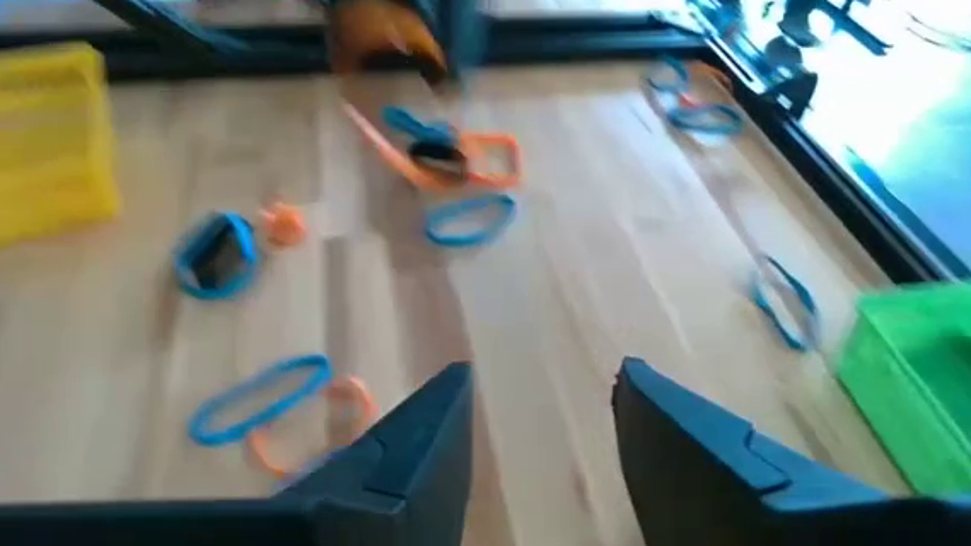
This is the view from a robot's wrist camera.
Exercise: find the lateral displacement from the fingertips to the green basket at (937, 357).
right by 0.275 m
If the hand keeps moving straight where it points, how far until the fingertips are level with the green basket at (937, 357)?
0.224 m
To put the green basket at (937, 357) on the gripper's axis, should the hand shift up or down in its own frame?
down
